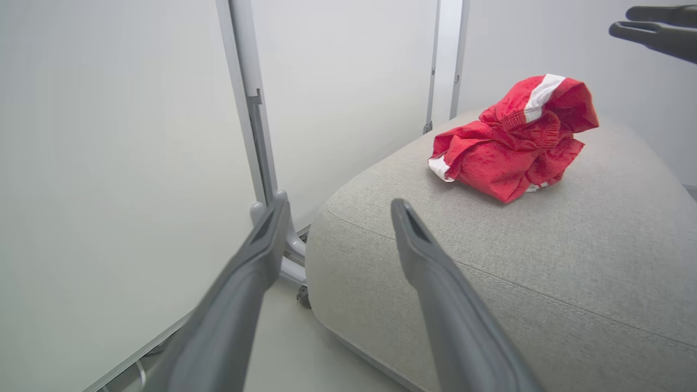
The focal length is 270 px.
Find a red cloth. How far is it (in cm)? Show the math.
Pixel: (512, 151)
Edges: (494, 105), (546, 185)
Size in pixels = √((546 − 494)² + (185 − 105)²) = 95 px
Physical size ≈ 13.2 cm
Depth = focal length × physical size / size in pixels = 270 × 13.2 / 95 = 37.5 cm
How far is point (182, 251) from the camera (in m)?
0.530
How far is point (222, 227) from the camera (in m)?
0.597
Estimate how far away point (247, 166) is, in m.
0.618
